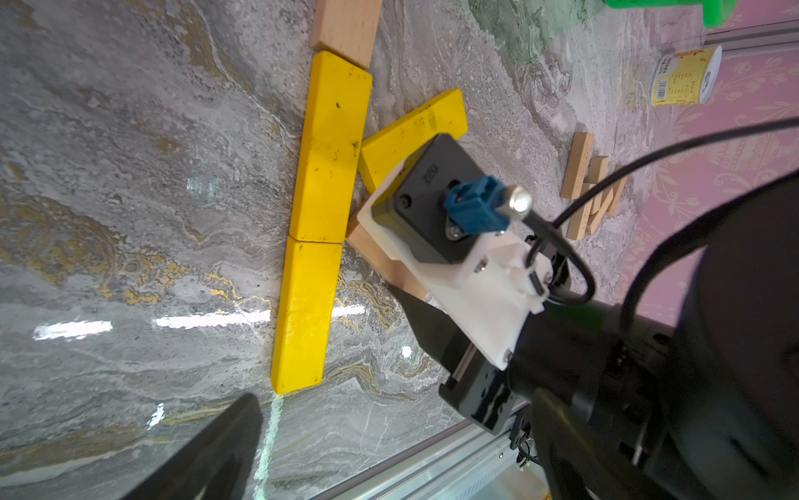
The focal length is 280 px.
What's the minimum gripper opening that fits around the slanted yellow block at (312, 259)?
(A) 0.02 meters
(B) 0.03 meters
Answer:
B
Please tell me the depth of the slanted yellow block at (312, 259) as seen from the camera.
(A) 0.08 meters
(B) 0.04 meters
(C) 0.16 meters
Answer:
C
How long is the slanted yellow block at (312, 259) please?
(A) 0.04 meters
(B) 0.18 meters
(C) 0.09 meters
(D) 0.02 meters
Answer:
C
